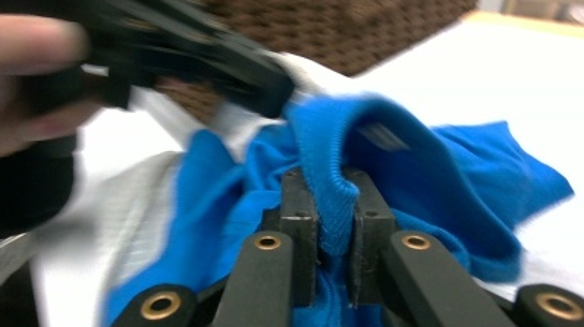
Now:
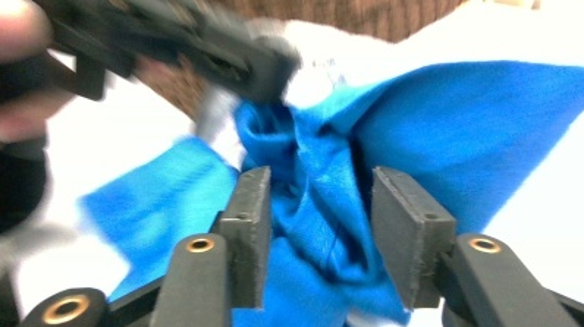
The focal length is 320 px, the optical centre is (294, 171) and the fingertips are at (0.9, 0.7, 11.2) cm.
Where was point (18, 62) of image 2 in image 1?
[54, 74]
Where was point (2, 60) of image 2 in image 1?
[41, 72]
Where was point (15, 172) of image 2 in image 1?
[50, 174]
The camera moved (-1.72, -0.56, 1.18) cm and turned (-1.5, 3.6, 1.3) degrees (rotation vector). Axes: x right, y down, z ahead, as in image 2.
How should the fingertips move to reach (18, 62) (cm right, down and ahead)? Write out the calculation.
In image 1: (54, 74)
Lens distortion: too large to triangulate
Depth ≈ 12.7 cm
Right of the camera ≈ -11.1 cm
Down from the camera ≈ -4.4 cm
From the fingertips = (right, down, depth) − fingertips = (-11.1, -4.4, 12.7) − (0.9, 0.7, 11.2) = (-12.0, -5.1, 1.5) cm
Between the fingers? no
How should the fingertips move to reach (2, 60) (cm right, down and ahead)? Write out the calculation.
In image 1: (41, 72)
Lens distortion: too large to triangulate
Depth ≈ 12.2 cm
Right of the camera = (x − centre x) × depth / focal length = (2 − 294) × 12.2 / 320 = -11.1 cm
Down from the camera = (y − centre y) × depth / focal length = (60 − 171) × 12.2 / 320 = -4.2 cm
From the fingertips = (right, down, depth) − fingertips = (-11.1, -4.2, 12.2) − (0.9, 0.7, 11.2) = (-12.0, -4.9, 1.0) cm
Between the fingers? no
